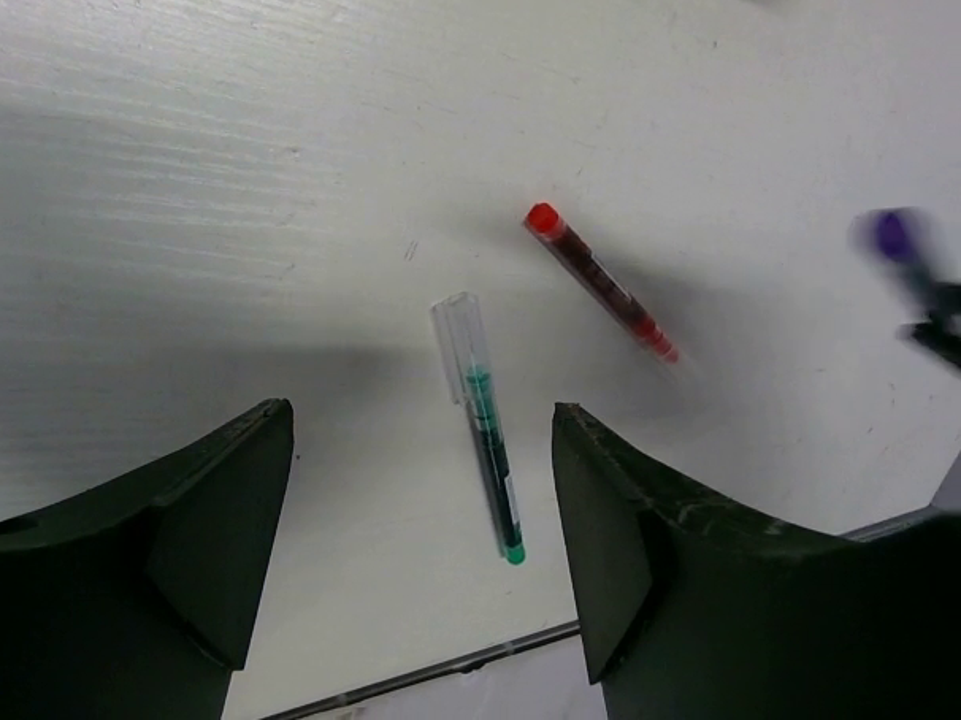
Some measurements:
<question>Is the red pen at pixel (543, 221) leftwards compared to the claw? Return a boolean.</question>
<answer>False</answer>
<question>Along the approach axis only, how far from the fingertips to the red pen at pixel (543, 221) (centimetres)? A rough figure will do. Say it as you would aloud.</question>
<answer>Eight centimetres.</answer>
